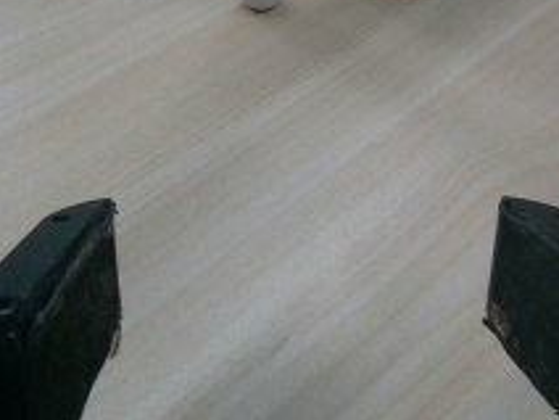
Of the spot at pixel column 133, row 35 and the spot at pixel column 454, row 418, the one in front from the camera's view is the spot at pixel column 454, row 418.
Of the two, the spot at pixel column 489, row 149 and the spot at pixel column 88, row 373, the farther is the spot at pixel column 489, row 149.
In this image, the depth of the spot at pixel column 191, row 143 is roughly 17.9 cm.
